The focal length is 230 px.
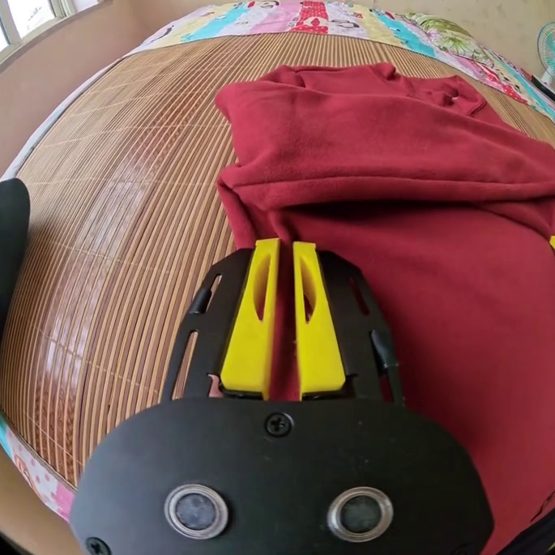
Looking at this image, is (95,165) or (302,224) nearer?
(302,224)

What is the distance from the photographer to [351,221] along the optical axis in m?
0.172

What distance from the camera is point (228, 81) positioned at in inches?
11.22

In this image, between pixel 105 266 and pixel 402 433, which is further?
pixel 105 266

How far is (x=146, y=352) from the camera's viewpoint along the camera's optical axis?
6.32 inches

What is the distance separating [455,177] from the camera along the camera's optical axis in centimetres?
15.3

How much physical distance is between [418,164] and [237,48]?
1.673 ft

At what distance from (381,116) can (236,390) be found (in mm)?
244

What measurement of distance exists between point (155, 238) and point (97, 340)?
0.108m

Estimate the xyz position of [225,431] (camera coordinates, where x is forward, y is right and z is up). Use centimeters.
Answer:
(5.0, -1.3, -3.9)

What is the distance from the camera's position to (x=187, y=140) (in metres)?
0.236

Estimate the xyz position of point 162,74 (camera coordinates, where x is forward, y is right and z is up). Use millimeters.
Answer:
(324, -255, 415)

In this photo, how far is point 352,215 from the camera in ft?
0.575

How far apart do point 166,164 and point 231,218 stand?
127 millimetres

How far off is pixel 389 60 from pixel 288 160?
18.52 inches

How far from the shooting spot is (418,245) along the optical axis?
16.0 cm

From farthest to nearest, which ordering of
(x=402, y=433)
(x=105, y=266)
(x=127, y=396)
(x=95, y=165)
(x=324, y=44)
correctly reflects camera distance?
(x=324, y=44) → (x=95, y=165) → (x=105, y=266) → (x=127, y=396) → (x=402, y=433)

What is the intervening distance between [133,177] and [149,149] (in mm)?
49

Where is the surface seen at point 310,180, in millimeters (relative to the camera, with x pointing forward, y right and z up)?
(152, 23, 68)

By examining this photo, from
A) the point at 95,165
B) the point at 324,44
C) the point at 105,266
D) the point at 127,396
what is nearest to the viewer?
the point at 127,396

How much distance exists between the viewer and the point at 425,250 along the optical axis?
15.8 cm

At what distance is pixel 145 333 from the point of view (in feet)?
0.546

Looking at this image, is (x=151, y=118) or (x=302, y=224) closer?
(x=302, y=224)
